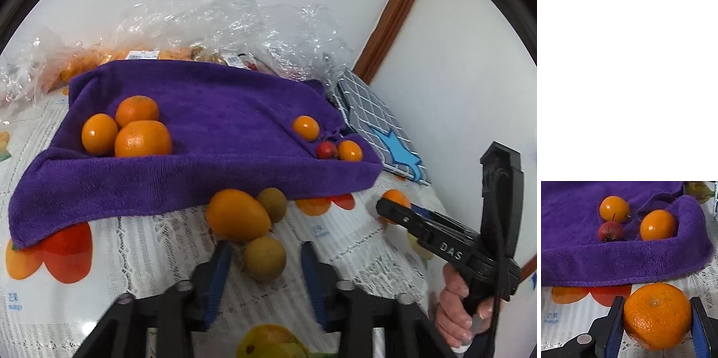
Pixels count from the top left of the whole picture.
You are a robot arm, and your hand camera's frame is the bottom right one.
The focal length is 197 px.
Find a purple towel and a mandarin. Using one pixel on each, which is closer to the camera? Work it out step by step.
Purple towel: at (577, 214), depth ≈ 25.1 cm
Mandarin: at (657, 316), depth ≈ 9.6 cm
Depths: 9.6 < 25.1
Closer to the camera: mandarin
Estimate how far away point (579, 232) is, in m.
0.22
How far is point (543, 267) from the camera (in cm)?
16.0
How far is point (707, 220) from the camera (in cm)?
21.0
